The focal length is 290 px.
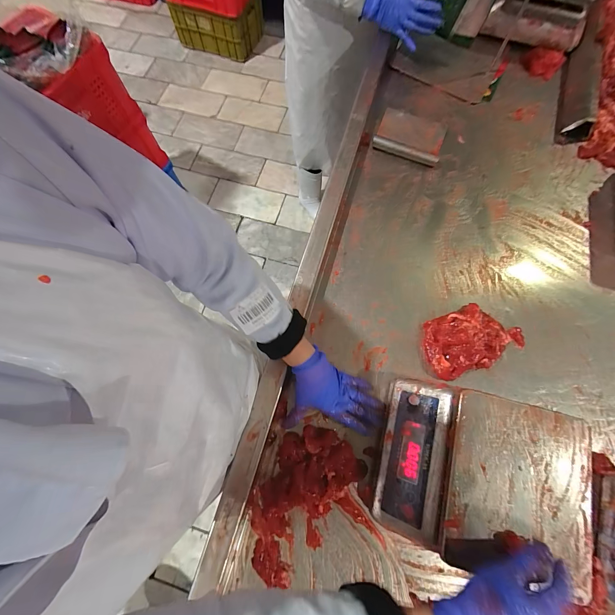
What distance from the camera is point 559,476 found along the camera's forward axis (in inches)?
15.94

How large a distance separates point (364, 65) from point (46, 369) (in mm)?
1056

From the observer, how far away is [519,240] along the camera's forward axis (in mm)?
632

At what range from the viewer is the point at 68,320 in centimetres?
14.3

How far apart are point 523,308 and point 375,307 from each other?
0.295m

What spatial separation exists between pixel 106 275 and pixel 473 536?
1.653ft

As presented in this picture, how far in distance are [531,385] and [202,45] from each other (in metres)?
2.729

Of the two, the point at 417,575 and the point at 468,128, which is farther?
the point at 468,128

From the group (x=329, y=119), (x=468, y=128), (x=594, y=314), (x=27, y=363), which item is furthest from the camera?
(x=329, y=119)

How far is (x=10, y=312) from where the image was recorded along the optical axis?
0.124 metres

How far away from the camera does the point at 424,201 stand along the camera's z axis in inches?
25.60

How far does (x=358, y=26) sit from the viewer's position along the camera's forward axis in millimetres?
751

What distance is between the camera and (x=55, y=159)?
0.149 m

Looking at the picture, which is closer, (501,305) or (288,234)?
(501,305)

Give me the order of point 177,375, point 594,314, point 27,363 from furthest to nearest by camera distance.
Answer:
point 594,314
point 177,375
point 27,363

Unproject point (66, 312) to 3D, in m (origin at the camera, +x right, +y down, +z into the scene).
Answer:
(-0.120, 0.003, 0.143)

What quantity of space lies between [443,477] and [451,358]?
19.9 centimetres

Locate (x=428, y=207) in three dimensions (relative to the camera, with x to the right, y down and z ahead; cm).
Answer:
(26.2, -21.8, 64.9)

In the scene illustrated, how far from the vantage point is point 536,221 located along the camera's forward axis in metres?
0.649

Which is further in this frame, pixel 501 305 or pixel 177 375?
pixel 501 305

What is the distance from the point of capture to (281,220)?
159.2cm

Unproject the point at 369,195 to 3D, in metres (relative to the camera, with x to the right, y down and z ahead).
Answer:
(0.134, -0.243, 0.643)

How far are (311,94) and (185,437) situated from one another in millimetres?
1127
